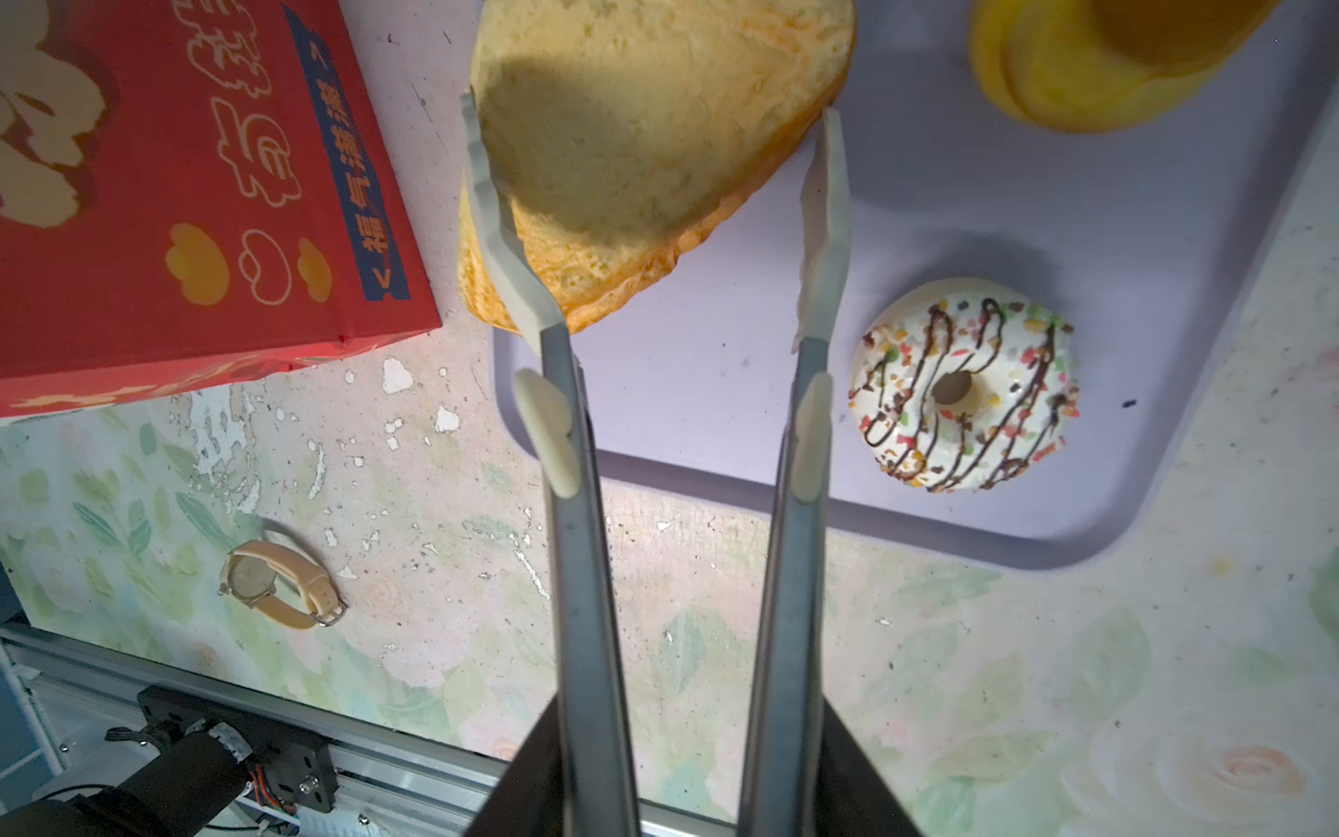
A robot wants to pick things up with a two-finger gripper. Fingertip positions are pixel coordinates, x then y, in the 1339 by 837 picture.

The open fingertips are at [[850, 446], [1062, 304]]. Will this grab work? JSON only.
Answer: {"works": true}

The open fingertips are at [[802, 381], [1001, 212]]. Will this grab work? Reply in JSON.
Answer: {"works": false, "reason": "slips"}

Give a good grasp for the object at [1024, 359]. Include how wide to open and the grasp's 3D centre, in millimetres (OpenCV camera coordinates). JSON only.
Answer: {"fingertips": [[858, 471], [1047, 275]], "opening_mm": 90, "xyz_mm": [99, -20, 178]}

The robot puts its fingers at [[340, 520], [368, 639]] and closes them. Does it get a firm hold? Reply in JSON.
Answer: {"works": false, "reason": "misses"}

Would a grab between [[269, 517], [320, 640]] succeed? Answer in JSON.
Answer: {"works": true}

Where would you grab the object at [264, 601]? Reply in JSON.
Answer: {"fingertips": [[252, 518], [334, 633]]}

